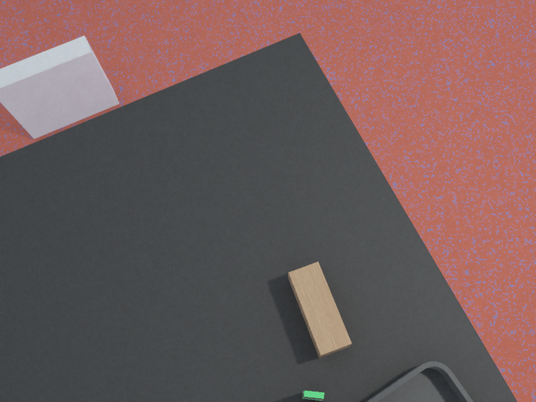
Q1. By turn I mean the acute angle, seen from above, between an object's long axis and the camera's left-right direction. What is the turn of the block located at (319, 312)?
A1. 70°

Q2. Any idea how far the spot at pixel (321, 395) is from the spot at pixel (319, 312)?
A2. 13 cm

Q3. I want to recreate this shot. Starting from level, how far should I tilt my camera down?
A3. 69°

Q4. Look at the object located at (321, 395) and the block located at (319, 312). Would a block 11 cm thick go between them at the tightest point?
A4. no

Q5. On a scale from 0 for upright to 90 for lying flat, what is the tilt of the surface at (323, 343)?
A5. 90°

